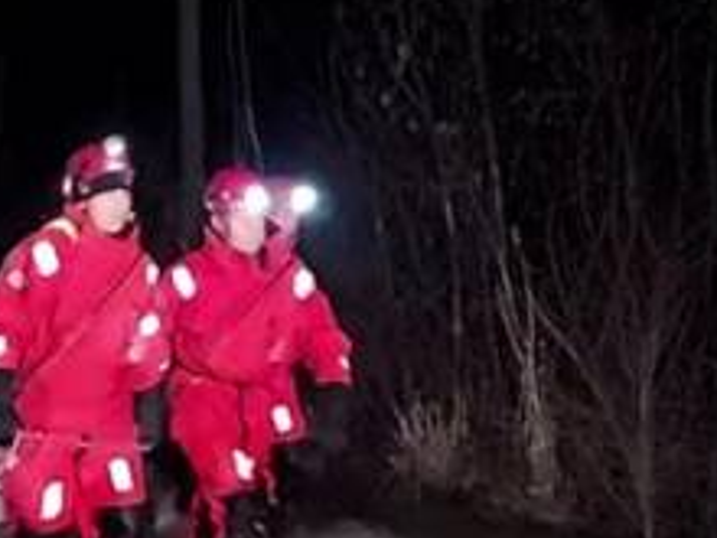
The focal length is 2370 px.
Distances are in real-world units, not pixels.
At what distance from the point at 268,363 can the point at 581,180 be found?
3.33 m

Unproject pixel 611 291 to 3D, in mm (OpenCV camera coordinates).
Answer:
(1339, 124, 12712)

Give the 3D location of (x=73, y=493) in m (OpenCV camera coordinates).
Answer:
(-1.06, 0.84, 8.77)

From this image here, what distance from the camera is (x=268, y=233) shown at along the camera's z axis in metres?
10.4

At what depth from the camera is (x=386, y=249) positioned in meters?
14.7

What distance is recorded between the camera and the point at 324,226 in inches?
631

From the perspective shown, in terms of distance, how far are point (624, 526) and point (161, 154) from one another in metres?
10.0

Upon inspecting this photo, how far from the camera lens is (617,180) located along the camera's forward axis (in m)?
12.7

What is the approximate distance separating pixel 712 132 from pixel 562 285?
1214 millimetres

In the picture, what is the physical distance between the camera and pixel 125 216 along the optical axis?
8.63 metres

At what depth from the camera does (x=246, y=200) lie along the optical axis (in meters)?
10.0

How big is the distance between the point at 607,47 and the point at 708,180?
90 centimetres

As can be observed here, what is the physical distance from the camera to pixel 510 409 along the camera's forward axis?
532 inches

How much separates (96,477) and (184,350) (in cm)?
137

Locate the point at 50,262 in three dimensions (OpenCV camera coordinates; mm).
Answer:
(-1110, -25, 8503)

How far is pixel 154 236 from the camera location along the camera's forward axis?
61.4ft

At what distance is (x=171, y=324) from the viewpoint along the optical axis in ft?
30.8

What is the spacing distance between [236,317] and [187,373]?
0.34 meters
